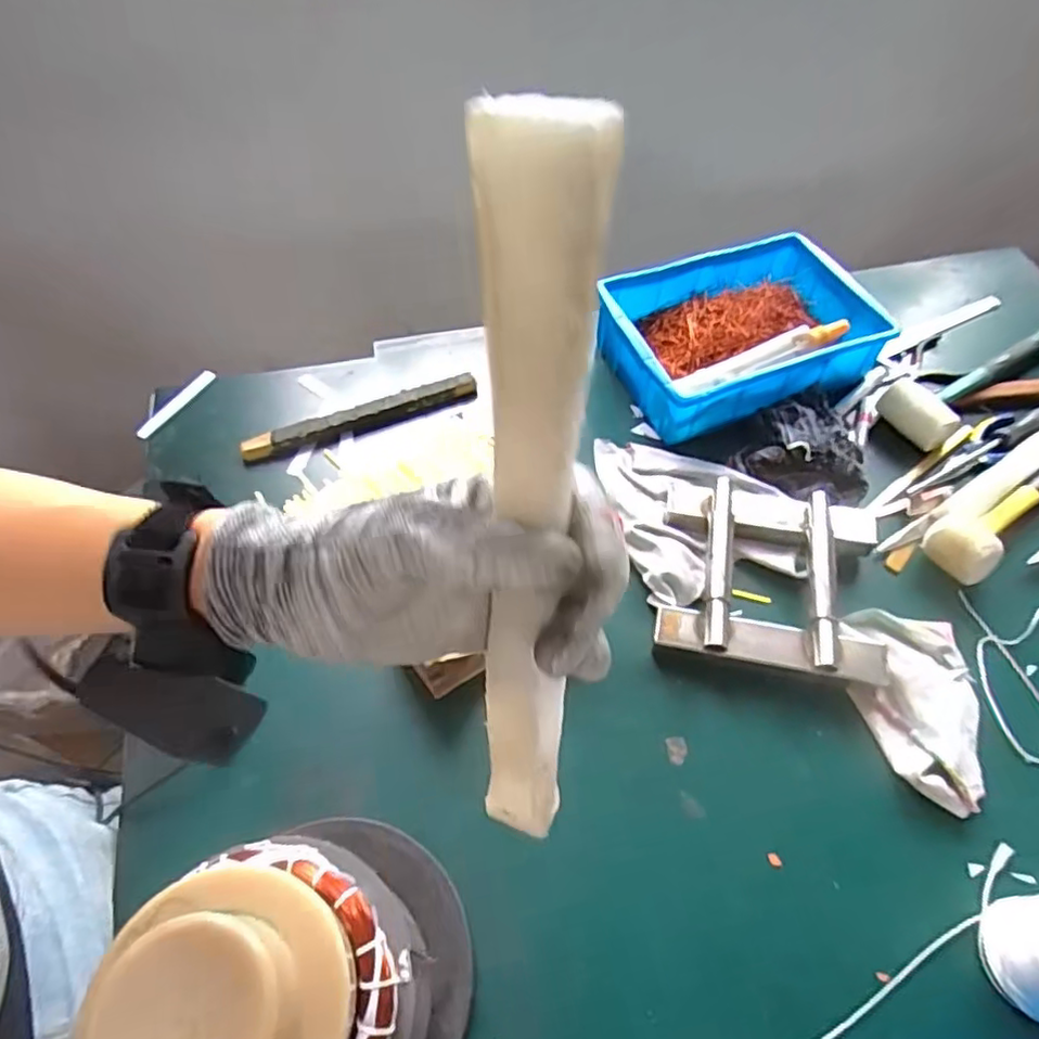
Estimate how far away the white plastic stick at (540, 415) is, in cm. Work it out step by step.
Opposite edges: (540, 97), (540, 835)
True span ≈ 26.2 cm
Span in the image = 835 − 97 = 738 px
Focal length ≈ 680 px
Depth = focal length × true span ÷ span in the image = 680 × 26.2 ÷ 738 = 24.1 cm
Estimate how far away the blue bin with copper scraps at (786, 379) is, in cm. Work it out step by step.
Opposite edges: (611, 370), (865, 289)
True span ≈ 31.2 cm
Span in the image = √((865 − 611)² + (370 − 289)²) = 267 px
Depth = focal length × true span ÷ span in the image = 680 × 31.2 ÷ 267 = 79.5 cm
